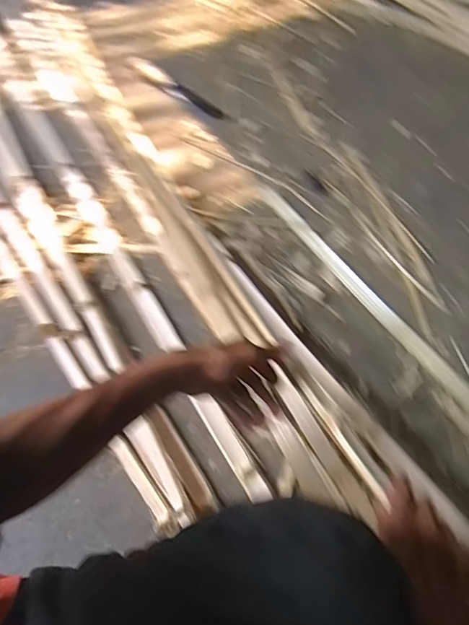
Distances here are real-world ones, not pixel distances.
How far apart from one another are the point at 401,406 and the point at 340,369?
3.94 inches

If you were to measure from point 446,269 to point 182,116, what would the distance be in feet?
2.094

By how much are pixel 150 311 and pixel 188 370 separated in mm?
378

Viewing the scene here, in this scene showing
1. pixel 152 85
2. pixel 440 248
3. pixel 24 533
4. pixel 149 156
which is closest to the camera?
pixel 24 533

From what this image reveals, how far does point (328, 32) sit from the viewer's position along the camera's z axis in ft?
3.763

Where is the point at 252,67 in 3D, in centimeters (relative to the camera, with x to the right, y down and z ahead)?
(4.2, -58.6, 108.8)

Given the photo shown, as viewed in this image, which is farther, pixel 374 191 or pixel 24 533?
pixel 374 191

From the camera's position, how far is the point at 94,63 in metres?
1.067

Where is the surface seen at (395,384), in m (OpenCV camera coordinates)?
(0.238, 0.106, 0.675)

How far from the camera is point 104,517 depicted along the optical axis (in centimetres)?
61.0

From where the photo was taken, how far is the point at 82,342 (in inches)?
28.61

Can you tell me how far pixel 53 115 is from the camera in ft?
3.429

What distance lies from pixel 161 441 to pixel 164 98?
30.91 inches

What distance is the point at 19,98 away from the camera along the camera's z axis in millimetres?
1050

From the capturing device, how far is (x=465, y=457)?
0.612 metres

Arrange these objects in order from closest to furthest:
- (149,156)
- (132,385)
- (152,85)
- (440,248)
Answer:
(132,385), (440,248), (149,156), (152,85)

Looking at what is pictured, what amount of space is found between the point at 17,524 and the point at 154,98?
885 mm

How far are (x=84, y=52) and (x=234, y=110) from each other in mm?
394

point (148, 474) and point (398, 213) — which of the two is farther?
point (398, 213)

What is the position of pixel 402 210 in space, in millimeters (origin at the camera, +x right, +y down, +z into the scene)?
(308, -188, 836)

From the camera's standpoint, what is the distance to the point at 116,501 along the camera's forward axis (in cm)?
61.5

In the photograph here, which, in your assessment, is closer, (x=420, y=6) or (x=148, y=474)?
(x=148, y=474)

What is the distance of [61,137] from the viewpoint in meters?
1.054
